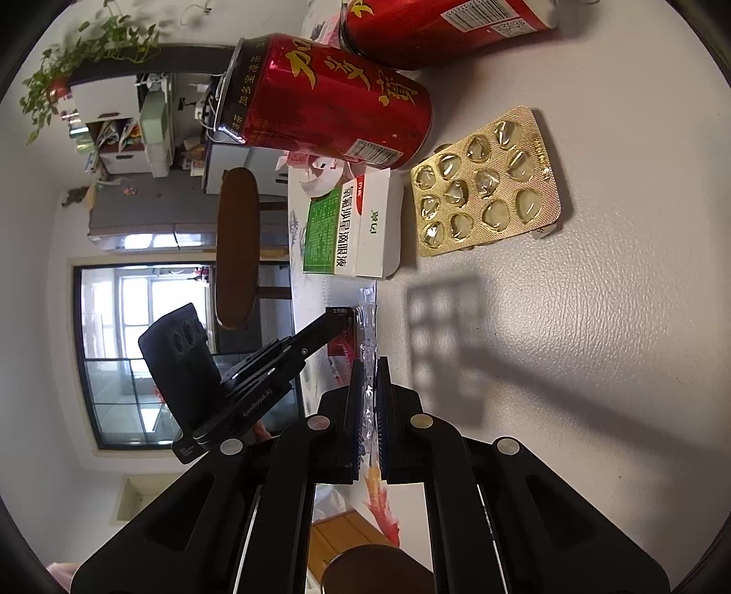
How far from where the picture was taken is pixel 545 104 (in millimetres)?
81

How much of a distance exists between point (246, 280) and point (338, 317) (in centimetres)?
63.3

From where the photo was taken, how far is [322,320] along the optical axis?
0.218m

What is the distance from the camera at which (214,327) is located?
3256mm

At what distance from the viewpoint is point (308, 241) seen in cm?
23.1

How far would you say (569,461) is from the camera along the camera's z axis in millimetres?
80

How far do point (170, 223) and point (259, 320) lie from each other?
224.6 centimetres

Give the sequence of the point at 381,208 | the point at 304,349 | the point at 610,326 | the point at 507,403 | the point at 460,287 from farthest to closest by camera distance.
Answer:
1. the point at 304,349
2. the point at 381,208
3. the point at 460,287
4. the point at 507,403
5. the point at 610,326

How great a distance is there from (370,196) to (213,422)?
0.613 ft

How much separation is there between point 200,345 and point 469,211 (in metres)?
0.233

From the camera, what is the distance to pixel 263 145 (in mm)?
120

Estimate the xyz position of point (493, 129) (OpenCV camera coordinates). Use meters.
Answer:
(0.057, -0.078, 0.102)

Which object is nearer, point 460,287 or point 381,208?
point 460,287

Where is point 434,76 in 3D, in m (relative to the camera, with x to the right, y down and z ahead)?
(0.040, -0.139, 0.132)

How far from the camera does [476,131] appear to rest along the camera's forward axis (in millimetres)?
111

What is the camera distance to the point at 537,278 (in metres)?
0.099
